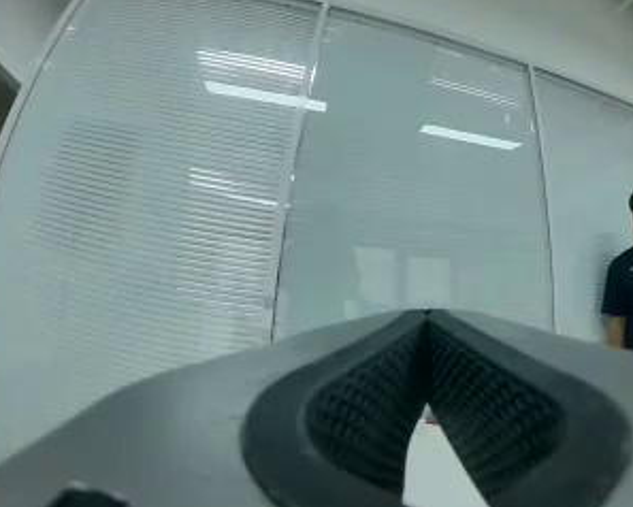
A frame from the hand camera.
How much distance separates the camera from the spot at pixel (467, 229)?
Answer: 115.3 cm.
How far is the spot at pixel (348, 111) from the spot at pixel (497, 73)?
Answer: 81.6 cm.
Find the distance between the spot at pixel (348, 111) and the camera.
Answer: 113.8 cm.
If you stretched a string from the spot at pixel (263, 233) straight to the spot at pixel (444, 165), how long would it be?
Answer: 72.1 cm.
